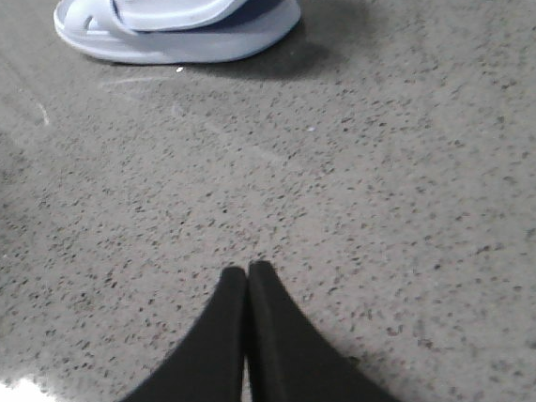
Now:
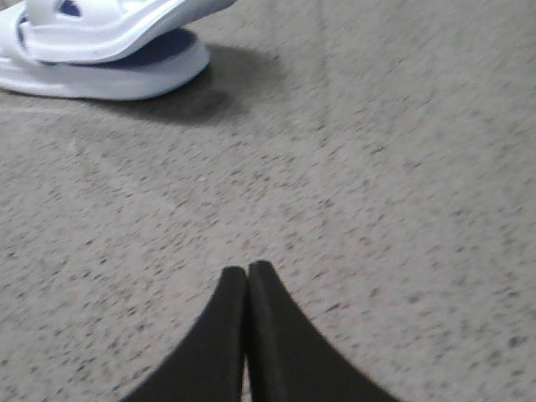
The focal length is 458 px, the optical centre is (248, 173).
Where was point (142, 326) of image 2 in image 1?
hidden
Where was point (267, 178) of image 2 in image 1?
[382, 123]
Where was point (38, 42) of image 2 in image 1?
[133, 13]
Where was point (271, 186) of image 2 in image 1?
[389, 130]
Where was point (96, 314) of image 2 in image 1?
[226, 259]
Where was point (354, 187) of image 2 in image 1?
[485, 124]
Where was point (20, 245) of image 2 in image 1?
[145, 200]
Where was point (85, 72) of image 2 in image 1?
[183, 35]
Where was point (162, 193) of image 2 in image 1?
[272, 145]
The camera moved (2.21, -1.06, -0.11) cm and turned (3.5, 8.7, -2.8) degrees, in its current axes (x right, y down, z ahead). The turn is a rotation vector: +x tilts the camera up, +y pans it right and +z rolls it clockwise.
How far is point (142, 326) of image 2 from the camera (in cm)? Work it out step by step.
Match in image 1: hidden, so can't triangulate
Estimated depth ≈ 18.4 cm
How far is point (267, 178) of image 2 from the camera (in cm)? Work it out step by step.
Match in image 1: (382, 123)
Lens distortion: small
Corrected for the turn = (382, 123) rotated by (-3.5, -8.7, 2.8) degrees = (310, 157)
Shift in x = 310 - 267 = 43 px
Pixels from centre = 310 - 248 = 62 px
Depth = (focal length × move right - pixels from centre × move ahead) / shift = (458 × 2.21 - 62 × (-0.11)) / 43 = (1012.18 - (-6.82)) / 43 = 1019 / 43 = 23.7 cm
